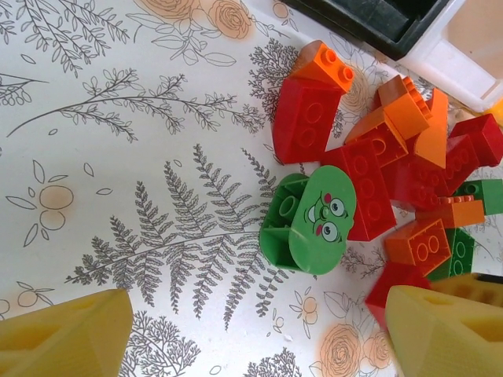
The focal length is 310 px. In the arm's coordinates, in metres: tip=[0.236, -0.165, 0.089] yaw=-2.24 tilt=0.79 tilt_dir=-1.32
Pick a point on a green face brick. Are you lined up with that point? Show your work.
Green face brick: at (308, 223)
Where the gripper would land if lowered vertically: (182, 275)
Offset right in the picture ~ 0.058 m
Offset up in the picture ~ 0.027 m
Picture right, in the arm's axes = (cos(yaw), sin(yaw)) = (cos(-2.24), sin(-2.24)) = (-0.620, -0.784)
Picture up, in the arm's axes = (-sin(yaw), cos(yaw)) = (0.784, -0.620)
Move = offset right * picture right + offset up * picture up = 0.058 * (-0.620, -0.784) + 0.027 * (0.784, -0.620) = (-0.015, -0.062) m
Goal = tip + move = (0.236, -0.165) + (-0.015, -0.062) = (0.221, -0.227) m
Distance to move = sqrt((-0.015)**2 + (-0.062)**2) = 0.064 m
Lined up (within 0.02 m)? 0.064 >= 0.02, so no
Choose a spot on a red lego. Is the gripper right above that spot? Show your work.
Red lego: at (308, 104)
Where the gripper would land if lowered vertically: (182, 275)
Offset right in the picture ~ 0.063 m
Offset up in the picture ~ 0.096 m
Picture right, in the arm's axes = (cos(yaw), sin(yaw)) = (cos(-2.24), sin(-2.24)) = (-0.620, -0.784)
Picture up, in the arm's axes = (-sin(yaw), cos(yaw)) = (0.784, -0.620)
Move = offset right * picture right + offset up * picture up = 0.063 * (-0.620, -0.784) + 0.096 * (0.784, -0.620) = (0.036, -0.109) m
Goal = tip + move = (0.236, -0.165) + (0.036, -0.109) = (0.272, -0.274) m
Distance to move = sqrt(0.036**2 + (-0.109)**2) = 0.115 m
Lined up (within 0.02 m)? 0.115 >= 0.02, so no
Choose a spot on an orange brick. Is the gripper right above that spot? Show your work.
Orange brick: at (318, 63)
Where the gripper would land if lowered vertically: (182, 275)
Offset right in the picture ~ 0.071 m
Offset up in the picture ~ 0.123 m
Picture right, in the arm's axes = (cos(yaw), sin(yaw)) = (cos(-2.24), sin(-2.24)) = (-0.620, -0.784)
Picture up, in the arm's axes = (-sin(yaw), cos(yaw)) = (0.784, -0.620)
Move = offset right * picture right + offset up * picture up = 0.071 * (-0.620, -0.784) + 0.123 * (0.784, -0.620) = (0.052, -0.132) m
Goal = tip + move = (0.236, -0.165) + (0.052, -0.132) = (0.288, -0.297) m
Distance to move = sqrt(0.052**2 + (-0.132)**2) = 0.142 m
Lined up (within 0.02 m)? 0.142 >= 0.02, so no
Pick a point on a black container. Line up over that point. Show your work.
Black container: at (390, 25)
Where the gripper would land if lowered vertically: (182, 275)
Offset right in the picture ~ 0.129 m
Offset up in the picture ~ 0.162 m
Picture right, in the arm's axes = (cos(yaw), sin(yaw)) = (cos(-2.24), sin(-2.24)) = (-0.620, -0.784)
Picture up, in the arm's axes = (-sin(yaw), cos(yaw)) = (0.784, -0.620)
Move = offset right * picture right + offset up * picture up = 0.129 * (-0.620, -0.784) + 0.162 * (0.784, -0.620) = (0.047, -0.202) m
Goal = tip + move = (0.236, -0.165) + (0.047, -0.202) = (0.283, -0.367) m
Distance to move = sqrt(0.047**2 + (-0.202)**2) = 0.207 m
Lined up already (within 0.02 m)? 0.207 >= 0.02, so no
